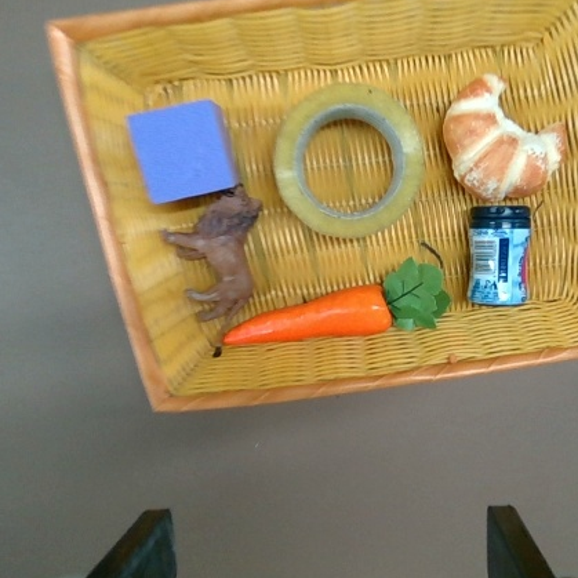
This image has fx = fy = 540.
Swinging the camera right or left: which one points it more away from the croissant?
Answer:
Left
Mirror the photo across its vertical centre line. From the tape, which way is the croissant now, left or right?
Answer:
Left
